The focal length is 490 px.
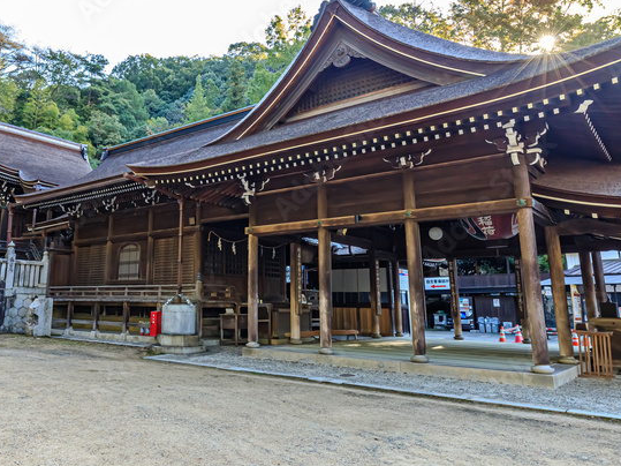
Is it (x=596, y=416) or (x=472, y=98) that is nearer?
(x=596, y=416)

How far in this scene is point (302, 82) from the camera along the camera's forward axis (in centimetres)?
1161

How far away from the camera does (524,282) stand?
8704 mm

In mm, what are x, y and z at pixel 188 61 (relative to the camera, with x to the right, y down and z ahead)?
(-16155, -22675, 60737)

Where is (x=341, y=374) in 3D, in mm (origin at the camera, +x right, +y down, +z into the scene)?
(426, 2344, 8778)

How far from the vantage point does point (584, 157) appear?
397 inches

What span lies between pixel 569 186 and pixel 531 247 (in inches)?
51.1

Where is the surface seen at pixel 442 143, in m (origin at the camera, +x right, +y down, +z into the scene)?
(2.21, -1.61, 9.04)

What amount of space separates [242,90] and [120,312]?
87.7ft

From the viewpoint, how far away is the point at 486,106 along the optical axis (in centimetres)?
762

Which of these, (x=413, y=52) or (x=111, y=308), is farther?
(x=111, y=308)

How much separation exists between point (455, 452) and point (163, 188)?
8.41 metres

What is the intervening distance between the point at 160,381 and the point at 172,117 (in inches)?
1798

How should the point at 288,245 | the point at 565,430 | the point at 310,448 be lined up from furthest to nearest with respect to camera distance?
the point at 288,245
the point at 565,430
the point at 310,448

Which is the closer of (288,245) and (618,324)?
(618,324)

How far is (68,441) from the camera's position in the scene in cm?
405

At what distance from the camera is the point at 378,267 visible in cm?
1631

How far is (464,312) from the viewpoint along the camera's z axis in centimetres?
3054

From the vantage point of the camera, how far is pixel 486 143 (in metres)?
8.75

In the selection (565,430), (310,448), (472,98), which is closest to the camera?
(310,448)

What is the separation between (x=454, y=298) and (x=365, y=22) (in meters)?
9.27

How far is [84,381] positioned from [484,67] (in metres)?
8.84

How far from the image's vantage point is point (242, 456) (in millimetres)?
4134
